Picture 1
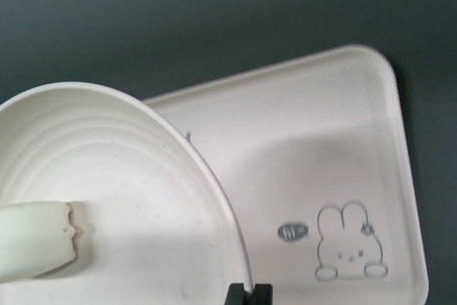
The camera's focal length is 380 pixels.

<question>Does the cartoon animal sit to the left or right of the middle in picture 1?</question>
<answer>Right.</answer>
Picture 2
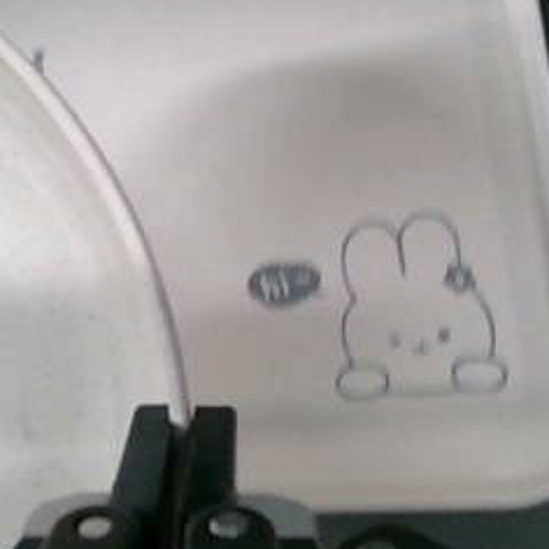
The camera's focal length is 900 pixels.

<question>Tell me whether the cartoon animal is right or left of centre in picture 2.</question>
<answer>Right.</answer>
